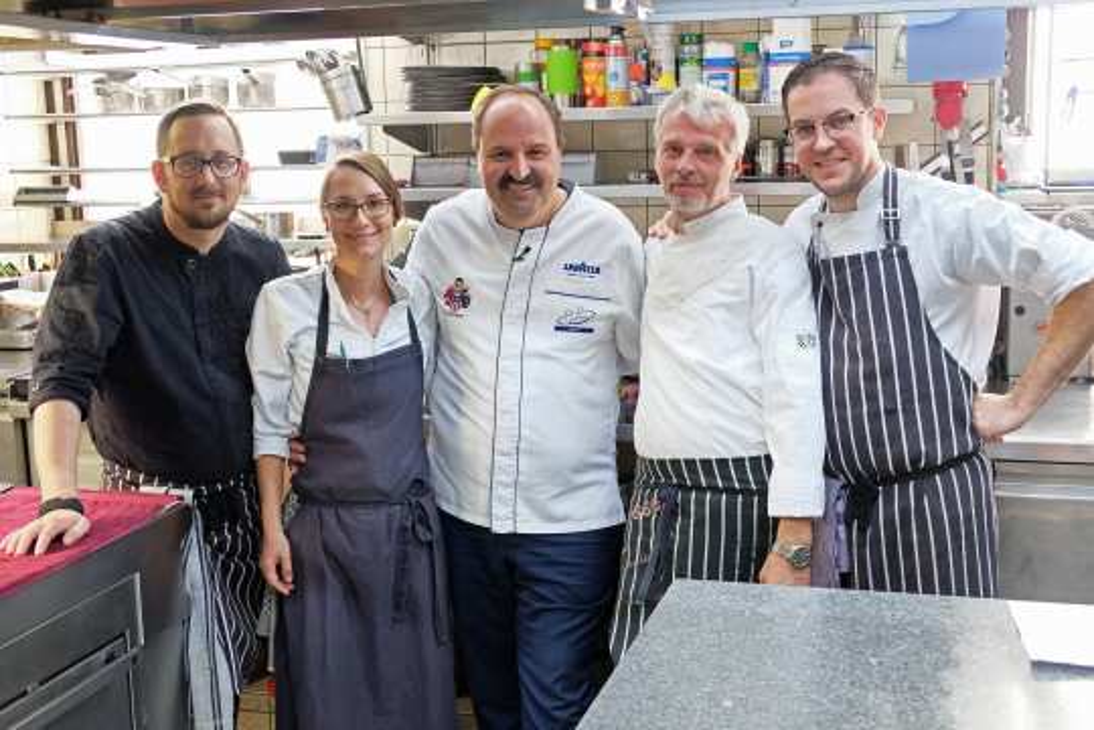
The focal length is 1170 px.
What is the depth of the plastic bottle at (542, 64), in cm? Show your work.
Opposite edges: (544, 36), (540, 89)
Actual size ≈ 17.2 cm
Size in pixels = √((544 − 540)² + (89 − 36)²) = 53 px
Depth = focal length × actual size / size in pixels = 1170 × 17.2 / 53 = 379.7 cm
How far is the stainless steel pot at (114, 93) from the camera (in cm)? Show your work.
Opposite edges: (94, 94), (136, 94)
Actual size ≈ 17.1 cm
Size in pixels = 136 − 94 = 42 px
Depth = focal length × actual size / size in pixels = 1170 × 17.1 / 42 = 476.4 cm
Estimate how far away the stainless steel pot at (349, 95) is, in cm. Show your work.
Opposite edges: (337, 65), (357, 117)
Actual size ≈ 18.7 cm
Size in pixels = √((357 − 337)² + (117 − 65)²) = 56 px
Depth = focal length × actual size / size in pixels = 1170 × 18.7 / 56 = 390.7 cm
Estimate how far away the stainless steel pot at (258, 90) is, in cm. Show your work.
Opposite edges: (236, 88), (275, 88)
Actual size ≈ 16.0 cm
Size in pixels = 275 − 236 = 39 px
Depth = focal length × actual size / size in pixels = 1170 × 16.0 / 39 = 480.0 cm
